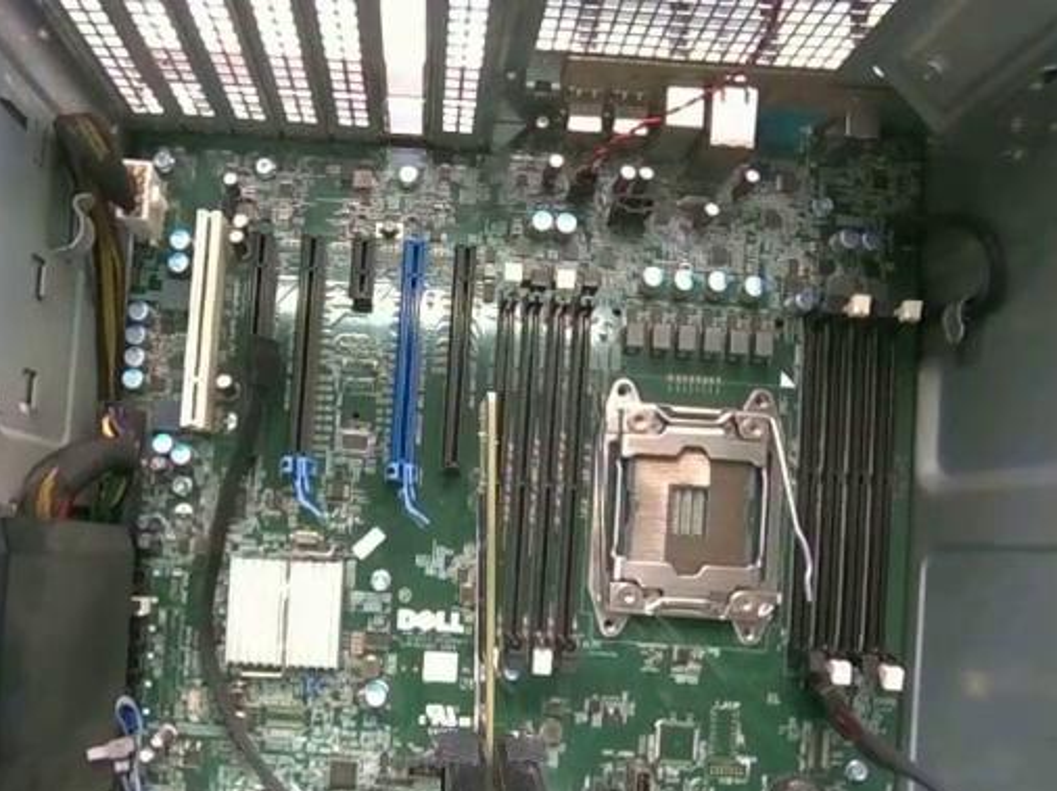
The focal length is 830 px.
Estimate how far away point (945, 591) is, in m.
0.311
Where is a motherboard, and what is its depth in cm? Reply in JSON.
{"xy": [577, 485], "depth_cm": 33.0}
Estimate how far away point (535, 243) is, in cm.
33.5
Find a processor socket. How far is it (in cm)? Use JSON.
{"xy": [688, 491], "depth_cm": 32.9}
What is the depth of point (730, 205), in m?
0.336
